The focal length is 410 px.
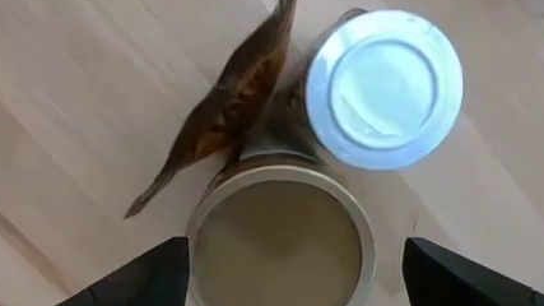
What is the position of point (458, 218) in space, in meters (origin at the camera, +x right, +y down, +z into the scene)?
(0.105, 0.037, 0.234)

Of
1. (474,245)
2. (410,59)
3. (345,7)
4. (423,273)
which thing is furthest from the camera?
(474,245)

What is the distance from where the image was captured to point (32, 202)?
0.228 meters

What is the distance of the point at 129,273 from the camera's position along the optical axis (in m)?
0.079

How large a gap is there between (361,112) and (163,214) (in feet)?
0.490

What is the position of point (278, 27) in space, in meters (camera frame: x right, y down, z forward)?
(0.002, -0.032, 0.108)

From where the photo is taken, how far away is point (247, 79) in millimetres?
110

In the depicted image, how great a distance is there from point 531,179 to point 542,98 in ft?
0.144

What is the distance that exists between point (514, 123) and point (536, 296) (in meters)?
0.181

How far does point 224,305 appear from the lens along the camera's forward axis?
12.0 centimetres

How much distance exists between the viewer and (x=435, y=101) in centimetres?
11.8

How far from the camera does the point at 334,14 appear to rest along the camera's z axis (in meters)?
0.217

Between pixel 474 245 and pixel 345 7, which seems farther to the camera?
pixel 474 245

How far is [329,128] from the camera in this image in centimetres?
11.8

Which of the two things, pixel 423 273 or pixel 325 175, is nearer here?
pixel 423 273

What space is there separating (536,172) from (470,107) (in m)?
0.054

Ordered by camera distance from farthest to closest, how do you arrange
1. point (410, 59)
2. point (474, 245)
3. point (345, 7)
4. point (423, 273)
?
1. point (474, 245)
2. point (345, 7)
3. point (410, 59)
4. point (423, 273)

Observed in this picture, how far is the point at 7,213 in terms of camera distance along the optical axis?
0.229 meters

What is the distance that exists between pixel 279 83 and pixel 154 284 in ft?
0.521

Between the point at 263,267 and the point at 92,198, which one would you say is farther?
the point at 92,198

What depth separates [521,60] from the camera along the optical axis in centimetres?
22.2

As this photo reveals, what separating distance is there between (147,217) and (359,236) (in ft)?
0.489

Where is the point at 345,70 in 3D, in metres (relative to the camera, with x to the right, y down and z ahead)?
(0.020, -0.023, 0.116)
